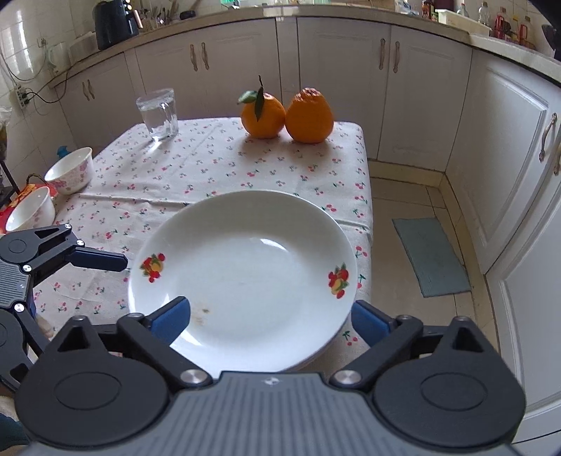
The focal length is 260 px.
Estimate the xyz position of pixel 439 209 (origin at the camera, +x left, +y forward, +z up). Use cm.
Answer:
(-79.4, 104.7, 15.0)

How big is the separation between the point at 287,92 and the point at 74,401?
47.66 inches

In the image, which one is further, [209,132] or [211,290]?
[209,132]

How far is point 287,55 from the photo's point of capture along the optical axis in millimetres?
891

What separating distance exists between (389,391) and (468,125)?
121.2 centimetres

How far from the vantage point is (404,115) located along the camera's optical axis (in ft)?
3.128

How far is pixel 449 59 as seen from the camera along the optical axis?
678 millimetres

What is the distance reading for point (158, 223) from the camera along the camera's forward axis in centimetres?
30.3

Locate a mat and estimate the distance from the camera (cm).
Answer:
(430, 255), 88.2 cm

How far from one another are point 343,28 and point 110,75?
123.6 cm

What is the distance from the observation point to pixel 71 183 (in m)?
0.353

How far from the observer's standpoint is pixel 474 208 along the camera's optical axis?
2.565 ft

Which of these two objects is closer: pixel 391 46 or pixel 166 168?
pixel 166 168

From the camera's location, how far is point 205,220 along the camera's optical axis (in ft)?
0.763

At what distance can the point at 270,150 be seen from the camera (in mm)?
403

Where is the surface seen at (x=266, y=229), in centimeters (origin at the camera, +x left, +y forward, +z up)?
(0.5, 23.1, 1.0)

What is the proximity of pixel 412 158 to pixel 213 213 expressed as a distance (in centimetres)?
119.4

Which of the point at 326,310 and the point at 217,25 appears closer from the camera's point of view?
the point at 326,310

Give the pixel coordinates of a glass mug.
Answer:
[159, 113]
